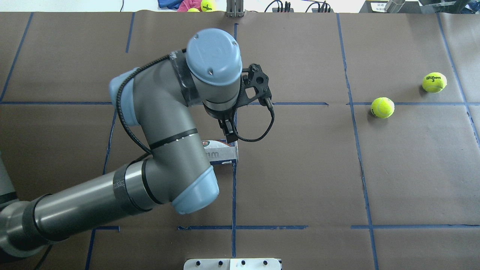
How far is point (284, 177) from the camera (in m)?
0.810
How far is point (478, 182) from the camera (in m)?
0.811
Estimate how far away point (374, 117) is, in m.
0.880
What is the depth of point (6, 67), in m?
0.936
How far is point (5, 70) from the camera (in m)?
0.934
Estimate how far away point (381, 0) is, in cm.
113.9
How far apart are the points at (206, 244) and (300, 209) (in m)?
0.291
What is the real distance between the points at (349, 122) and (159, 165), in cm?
69.6
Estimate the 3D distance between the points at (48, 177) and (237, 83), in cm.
72.5
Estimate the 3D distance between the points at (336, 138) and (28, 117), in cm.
102.1
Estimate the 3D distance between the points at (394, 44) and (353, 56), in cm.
16.8
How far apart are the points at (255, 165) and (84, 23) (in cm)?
86.5
